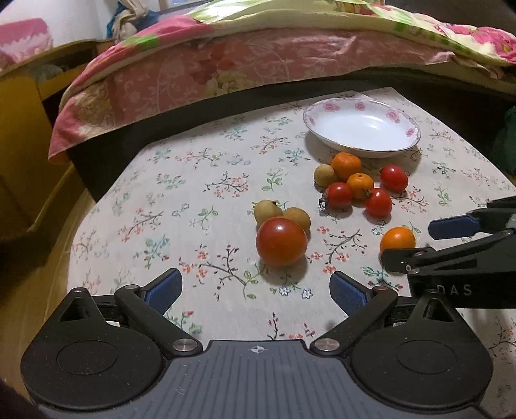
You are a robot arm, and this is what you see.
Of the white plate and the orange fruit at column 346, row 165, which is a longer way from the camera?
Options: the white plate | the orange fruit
the white plate
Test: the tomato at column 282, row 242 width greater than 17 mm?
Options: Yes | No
Yes
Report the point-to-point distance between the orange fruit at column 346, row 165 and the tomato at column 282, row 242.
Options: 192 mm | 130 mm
130 mm
